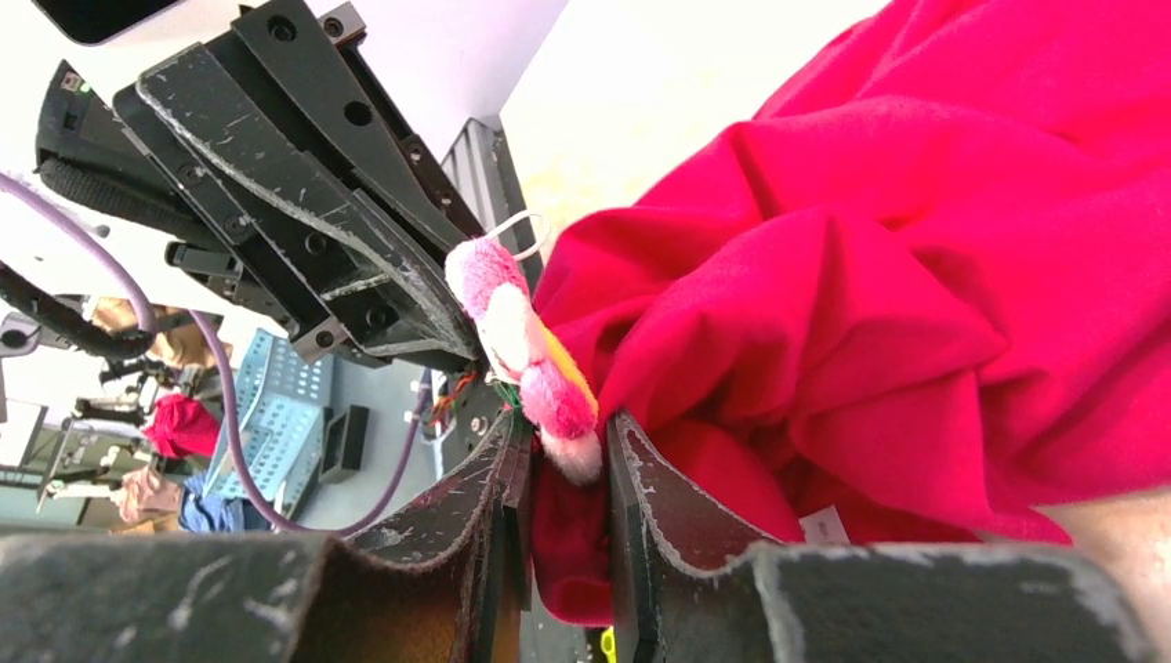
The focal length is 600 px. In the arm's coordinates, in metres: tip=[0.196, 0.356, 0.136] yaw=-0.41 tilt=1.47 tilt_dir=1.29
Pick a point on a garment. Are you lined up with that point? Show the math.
Garment: pixel (863, 311)
Going straight down, the gripper lands at: (810, 496)
Gap right in the image ≈ 0.054 m
Gap up in the image ≈ 0.029 m
Image right, in the arm's axes = (cos(yaw), sin(yaw)) = (cos(-0.41), sin(-0.41)) = (0.917, -0.399)
Image up, in the arm's axes = (-sin(yaw), cos(yaw)) = (0.399, 0.917)
Move = gap right × image right + gap up × image up = 0.054 × (0.917, -0.399) + 0.029 × (0.399, 0.917) = (0.061, 0.005) m
Target = tip + move = (0.196, 0.356) + (0.061, 0.005) = (0.257, 0.361) m
Length of the move = √(0.061² + 0.005²) = 0.061 m
Lined up (within 0.02 m)? 0.061 ≥ 0.02, so no
